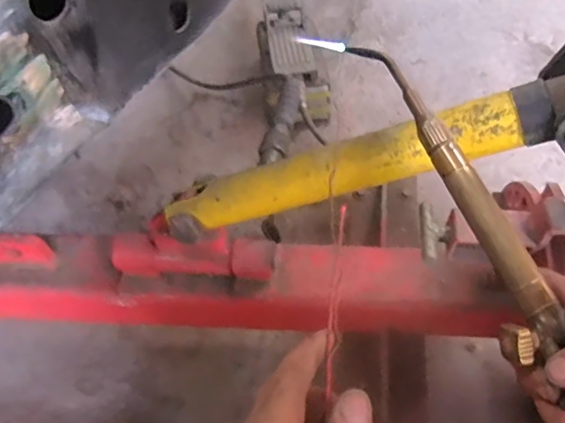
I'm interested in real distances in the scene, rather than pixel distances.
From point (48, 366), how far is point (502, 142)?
2.555 ft

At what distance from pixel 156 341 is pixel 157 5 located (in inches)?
26.47

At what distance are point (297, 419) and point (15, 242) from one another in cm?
62.3

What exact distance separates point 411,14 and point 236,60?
1.658ft

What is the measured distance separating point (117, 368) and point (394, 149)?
0.611 m

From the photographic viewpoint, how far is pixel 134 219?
3.468ft

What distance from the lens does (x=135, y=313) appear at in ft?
2.405

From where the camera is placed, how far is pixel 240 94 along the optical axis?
121.7 centimetres

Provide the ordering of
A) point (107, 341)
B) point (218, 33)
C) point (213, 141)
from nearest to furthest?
point (107, 341) < point (213, 141) < point (218, 33)

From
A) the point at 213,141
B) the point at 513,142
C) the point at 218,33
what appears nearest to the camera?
the point at 513,142

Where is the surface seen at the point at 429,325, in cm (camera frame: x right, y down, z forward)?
(19.9, 15.1, 67.0)

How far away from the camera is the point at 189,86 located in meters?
1.210

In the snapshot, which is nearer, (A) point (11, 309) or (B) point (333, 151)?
(B) point (333, 151)

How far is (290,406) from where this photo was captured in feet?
0.713

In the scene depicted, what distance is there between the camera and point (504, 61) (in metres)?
1.196

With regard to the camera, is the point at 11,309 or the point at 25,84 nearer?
the point at 25,84

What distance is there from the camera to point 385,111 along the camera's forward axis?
1135mm

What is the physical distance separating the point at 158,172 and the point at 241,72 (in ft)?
1.256

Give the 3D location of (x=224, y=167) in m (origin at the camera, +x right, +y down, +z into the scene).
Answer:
(-0.113, -0.097, 1.108)

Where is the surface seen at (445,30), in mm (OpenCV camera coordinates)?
(446, -497, 1308)

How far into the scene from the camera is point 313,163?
530mm

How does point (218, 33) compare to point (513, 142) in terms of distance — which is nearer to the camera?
point (513, 142)

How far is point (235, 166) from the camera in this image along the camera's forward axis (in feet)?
3.644
